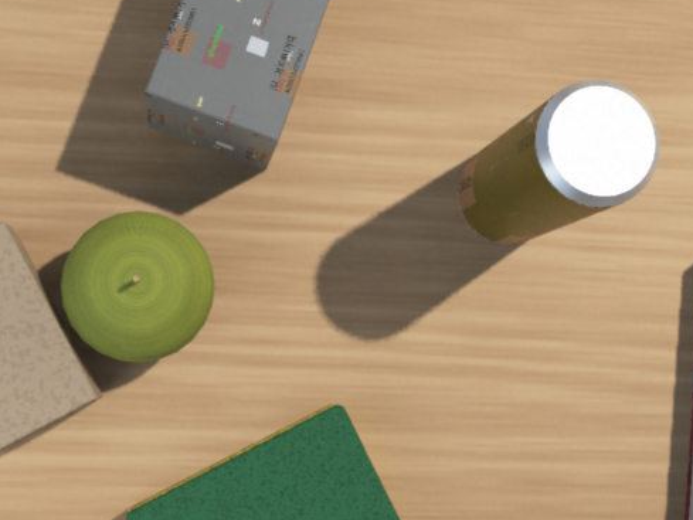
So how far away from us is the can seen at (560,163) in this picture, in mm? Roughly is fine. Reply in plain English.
The distance from the camera to the can seen at (560,163) is 446 mm.
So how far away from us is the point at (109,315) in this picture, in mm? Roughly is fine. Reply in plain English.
The distance from the camera to the point at (109,315) is 485 mm.
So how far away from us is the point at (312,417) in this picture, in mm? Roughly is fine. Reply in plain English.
The distance from the camera to the point at (312,417) is 529 mm.
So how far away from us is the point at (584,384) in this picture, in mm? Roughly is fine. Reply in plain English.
The distance from the camera to the point at (584,384) is 577 mm.
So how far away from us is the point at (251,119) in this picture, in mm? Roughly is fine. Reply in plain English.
The distance from the camera to the point at (251,119) is 494 mm.
